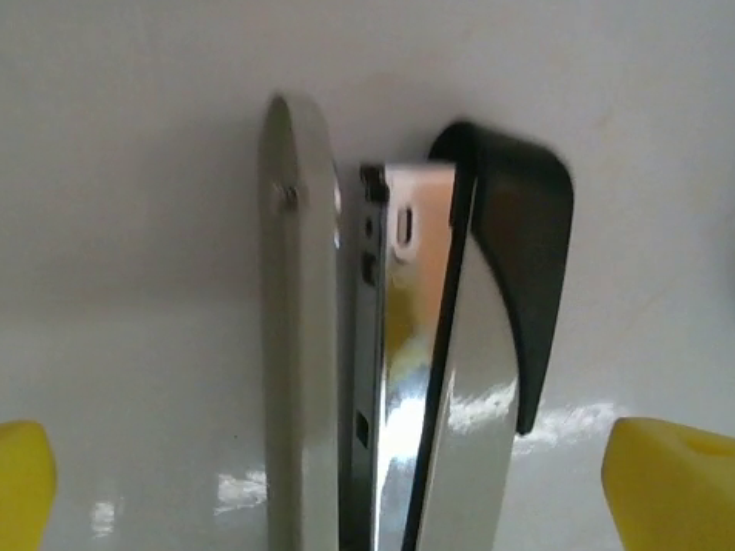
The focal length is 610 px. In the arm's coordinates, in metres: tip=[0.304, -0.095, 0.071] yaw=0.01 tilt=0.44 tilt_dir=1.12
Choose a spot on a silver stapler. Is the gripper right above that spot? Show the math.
Silver stapler: at (356, 365)
Spot straight below the gripper: (310, 415)
Gap right in the picture ≈ 0.015 m
Gap up in the picture ≈ 0.002 m
Picture right, in the arm's axes = (cos(yaw), sin(yaw)) = (cos(0.01), sin(0.01)) = (1.000, 0.010)
Picture up, in the arm's axes = (-sin(yaw), cos(yaw)) = (-0.010, 1.000)
Move = gap right × picture right + gap up × picture up = 0.015 × (1.000, 0.010) + 0.002 × (-0.010, 1.000) = (0.015, 0.002) m
Goal = tip + move = (0.304, -0.095) + (0.015, 0.002) = (0.319, -0.093) m
Distance to move = √(0.015² + 0.002²) = 0.015 m
Lined up (within 0.02 m)? 0.015 < 0.02, so yes
